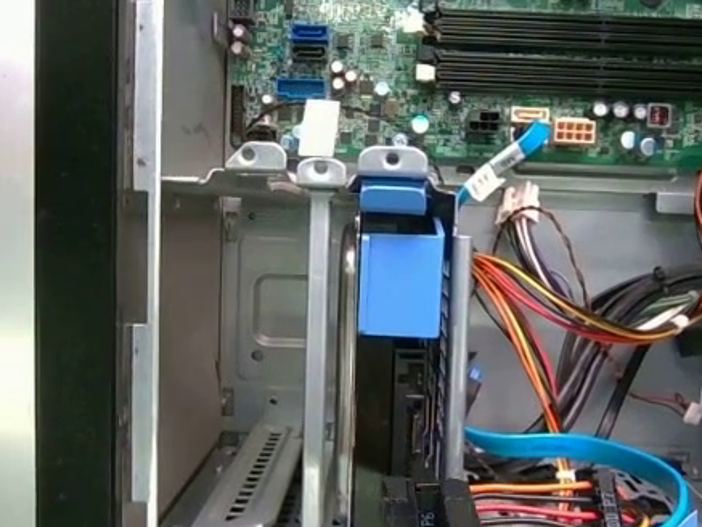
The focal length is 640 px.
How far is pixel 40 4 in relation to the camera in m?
0.146

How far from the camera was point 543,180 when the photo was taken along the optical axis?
305 mm

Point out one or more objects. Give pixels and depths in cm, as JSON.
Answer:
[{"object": "disk", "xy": [400, 273], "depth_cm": 16.2}, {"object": "bay rails", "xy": [318, 347], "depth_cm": 16.8}]

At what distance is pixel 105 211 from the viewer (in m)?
0.149

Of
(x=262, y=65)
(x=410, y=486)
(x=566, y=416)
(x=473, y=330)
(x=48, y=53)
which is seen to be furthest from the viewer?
(x=473, y=330)

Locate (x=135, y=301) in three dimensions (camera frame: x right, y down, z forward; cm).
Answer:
(-5.2, 0.9, 15.7)

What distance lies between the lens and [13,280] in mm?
332

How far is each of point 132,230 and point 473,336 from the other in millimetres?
205

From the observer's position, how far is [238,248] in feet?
1.057

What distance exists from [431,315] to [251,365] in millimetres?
181

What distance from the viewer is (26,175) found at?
1.072 feet

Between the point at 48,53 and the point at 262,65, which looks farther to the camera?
the point at 262,65

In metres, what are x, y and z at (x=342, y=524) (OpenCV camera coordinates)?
(-0.002, 0.072, 0.175)

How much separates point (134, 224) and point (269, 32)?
0.569 feet

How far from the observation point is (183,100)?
25.1cm

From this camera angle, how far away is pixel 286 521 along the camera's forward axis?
224 mm

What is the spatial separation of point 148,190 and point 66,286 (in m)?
0.029

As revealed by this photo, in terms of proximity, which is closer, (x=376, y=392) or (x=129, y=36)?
(x=129, y=36)
